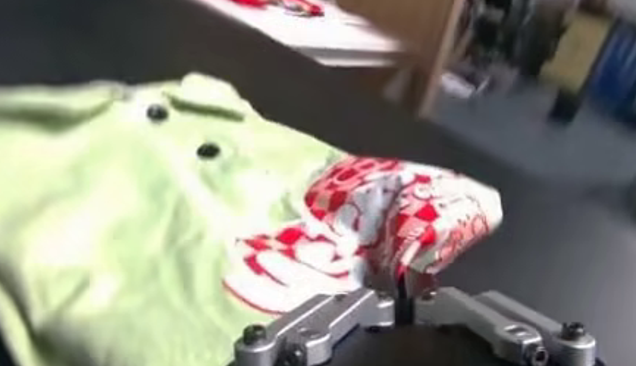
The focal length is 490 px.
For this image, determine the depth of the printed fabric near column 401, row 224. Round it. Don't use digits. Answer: twenty-five centimetres
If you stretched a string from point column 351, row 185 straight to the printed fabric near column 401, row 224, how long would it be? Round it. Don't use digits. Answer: four centimetres
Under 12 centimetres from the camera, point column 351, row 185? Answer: no
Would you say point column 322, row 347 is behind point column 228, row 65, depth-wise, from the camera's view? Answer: no
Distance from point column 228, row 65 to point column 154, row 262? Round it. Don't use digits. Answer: forty centimetres
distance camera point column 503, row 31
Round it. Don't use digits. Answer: six hundred ten centimetres
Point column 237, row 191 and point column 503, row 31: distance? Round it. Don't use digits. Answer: six hundred sixty-six centimetres
